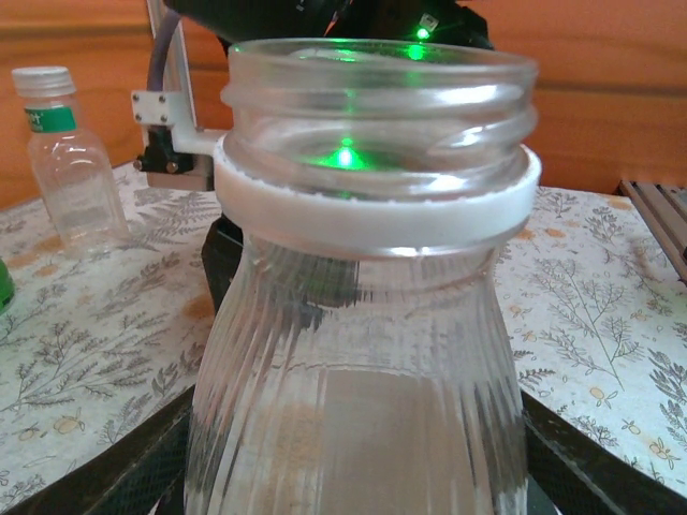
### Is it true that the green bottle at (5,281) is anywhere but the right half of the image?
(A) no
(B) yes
B

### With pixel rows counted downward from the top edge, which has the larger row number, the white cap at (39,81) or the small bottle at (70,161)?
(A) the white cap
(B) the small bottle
B

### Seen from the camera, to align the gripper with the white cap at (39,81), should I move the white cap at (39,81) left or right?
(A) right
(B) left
A

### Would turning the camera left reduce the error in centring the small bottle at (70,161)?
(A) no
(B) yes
B

